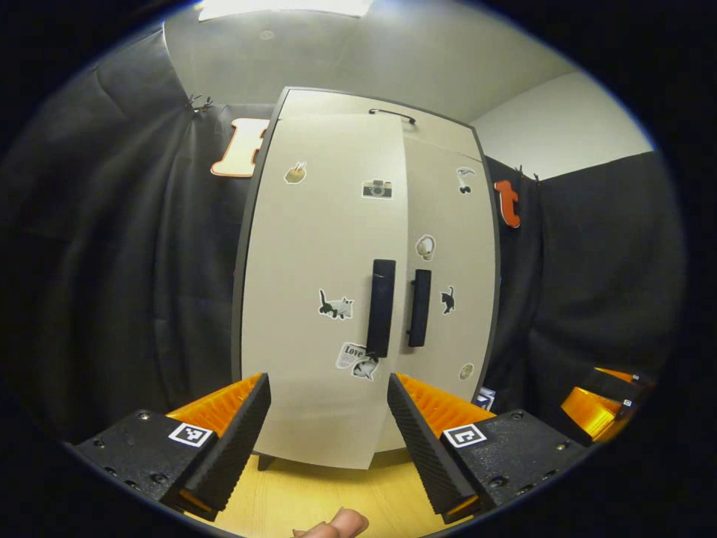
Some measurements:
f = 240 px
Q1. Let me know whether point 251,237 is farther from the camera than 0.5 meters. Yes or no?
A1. No.

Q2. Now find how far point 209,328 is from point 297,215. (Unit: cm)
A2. About 54.2 centimeters.

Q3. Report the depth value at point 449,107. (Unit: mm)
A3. About 1340 millimeters.

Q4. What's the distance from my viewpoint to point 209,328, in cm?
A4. About 61.0 centimeters.

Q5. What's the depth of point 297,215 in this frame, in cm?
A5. About 34.3 centimeters.

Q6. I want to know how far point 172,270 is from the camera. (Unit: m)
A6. About 0.566 meters.

